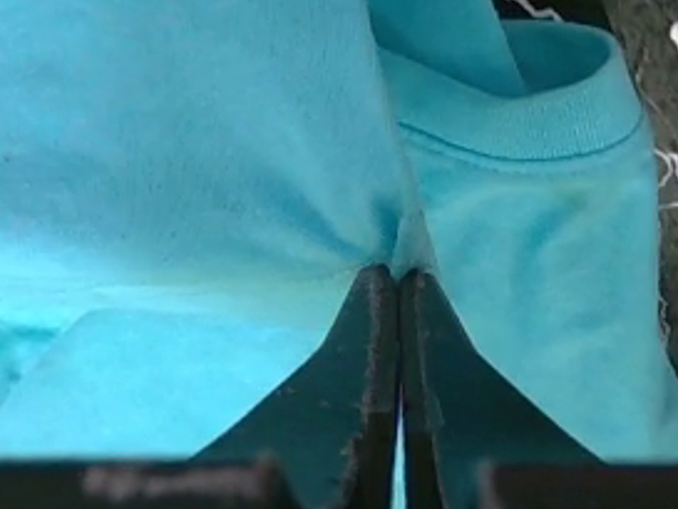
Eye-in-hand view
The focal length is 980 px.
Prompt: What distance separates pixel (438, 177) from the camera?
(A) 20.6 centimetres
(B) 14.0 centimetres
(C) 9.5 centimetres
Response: (A) 20.6 centimetres

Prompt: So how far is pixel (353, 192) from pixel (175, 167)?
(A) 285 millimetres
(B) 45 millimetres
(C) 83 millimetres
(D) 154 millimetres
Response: (B) 45 millimetres

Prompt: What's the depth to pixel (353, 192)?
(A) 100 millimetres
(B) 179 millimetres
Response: (B) 179 millimetres

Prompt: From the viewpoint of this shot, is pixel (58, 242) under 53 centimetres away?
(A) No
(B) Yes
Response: (B) Yes

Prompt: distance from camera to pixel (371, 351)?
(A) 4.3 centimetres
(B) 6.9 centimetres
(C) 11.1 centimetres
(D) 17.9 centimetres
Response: (C) 11.1 centimetres

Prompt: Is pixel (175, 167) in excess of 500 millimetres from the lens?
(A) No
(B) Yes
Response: (A) No

